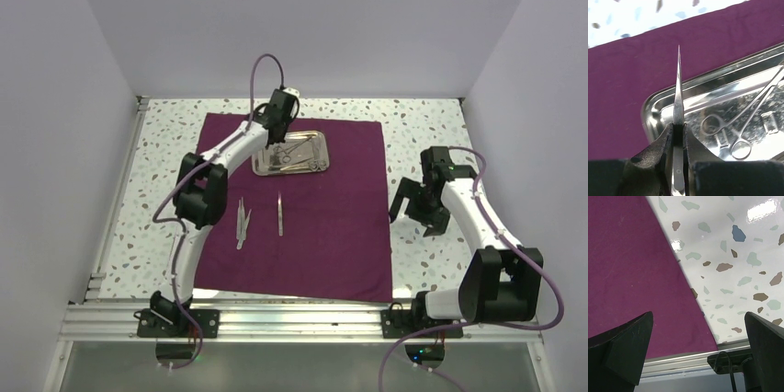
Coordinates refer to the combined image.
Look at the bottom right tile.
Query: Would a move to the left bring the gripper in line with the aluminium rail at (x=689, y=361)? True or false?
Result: True.
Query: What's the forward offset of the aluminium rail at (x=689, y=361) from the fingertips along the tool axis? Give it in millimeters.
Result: 38 millimeters.
